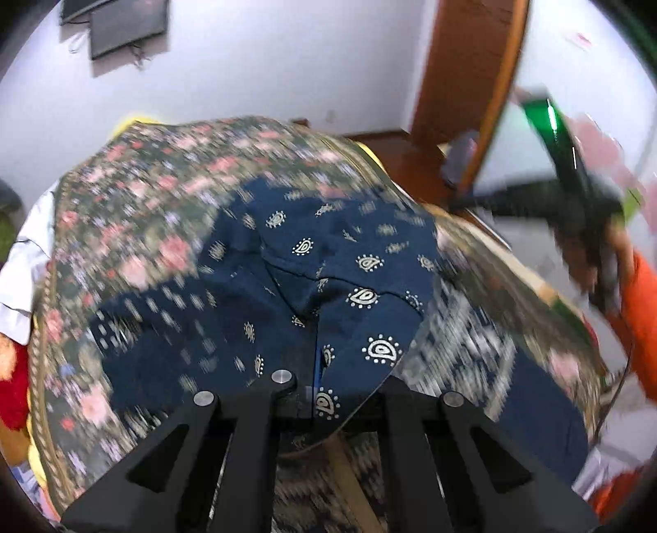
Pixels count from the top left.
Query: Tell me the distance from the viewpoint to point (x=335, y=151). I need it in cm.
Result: Close to 50.0 centimeters.
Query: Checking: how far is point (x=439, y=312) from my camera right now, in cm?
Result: It's roughly 25.4 centimeters from the lens.
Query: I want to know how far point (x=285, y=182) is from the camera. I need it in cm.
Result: Depth: 39.5 centimeters.
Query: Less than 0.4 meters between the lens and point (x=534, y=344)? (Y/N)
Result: Y
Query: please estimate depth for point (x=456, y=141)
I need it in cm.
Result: That's 147.8 centimeters.
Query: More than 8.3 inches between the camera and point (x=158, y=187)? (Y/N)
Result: Y
